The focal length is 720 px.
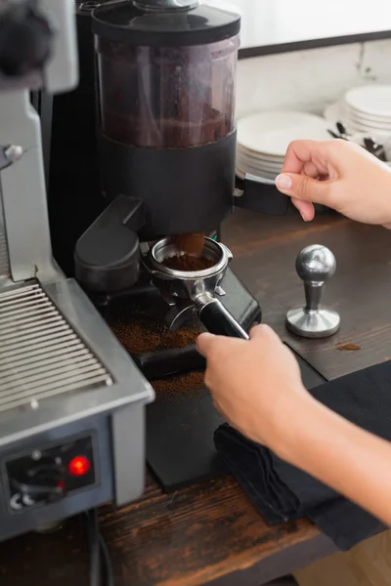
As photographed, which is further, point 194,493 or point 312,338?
point 312,338

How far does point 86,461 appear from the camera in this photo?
1.86ft

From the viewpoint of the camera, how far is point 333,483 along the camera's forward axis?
605 mm

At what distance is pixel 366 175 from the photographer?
2.85 feet

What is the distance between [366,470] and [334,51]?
1.02 metres

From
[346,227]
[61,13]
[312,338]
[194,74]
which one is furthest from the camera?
[346,227]

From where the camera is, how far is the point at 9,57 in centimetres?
41

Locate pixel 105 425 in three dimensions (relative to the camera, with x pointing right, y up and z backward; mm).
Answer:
(-70, -103, -558)

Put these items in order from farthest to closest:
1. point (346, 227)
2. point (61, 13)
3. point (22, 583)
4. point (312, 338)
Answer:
point (346, 227) → point (312, 338) → point (22, 583) → point (61, 13)

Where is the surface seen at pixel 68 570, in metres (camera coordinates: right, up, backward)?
(-0.11, -0.24, -0.61)

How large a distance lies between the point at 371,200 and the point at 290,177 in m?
0.11

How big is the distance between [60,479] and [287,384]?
0.69 feet

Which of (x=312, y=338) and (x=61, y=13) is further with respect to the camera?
(x=312, y=338)

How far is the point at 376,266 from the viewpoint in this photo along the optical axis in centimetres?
105

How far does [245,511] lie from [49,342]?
0.80 ft

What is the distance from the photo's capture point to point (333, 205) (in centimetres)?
88

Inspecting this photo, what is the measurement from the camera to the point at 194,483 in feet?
2.27

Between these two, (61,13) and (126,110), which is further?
(126,110)

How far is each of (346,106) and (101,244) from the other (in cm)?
83

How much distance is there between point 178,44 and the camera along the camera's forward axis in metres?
0.64

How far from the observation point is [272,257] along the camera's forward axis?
3.51 ft

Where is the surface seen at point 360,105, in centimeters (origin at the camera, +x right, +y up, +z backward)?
(29, 33, -128)

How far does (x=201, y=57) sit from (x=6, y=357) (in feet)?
1.12
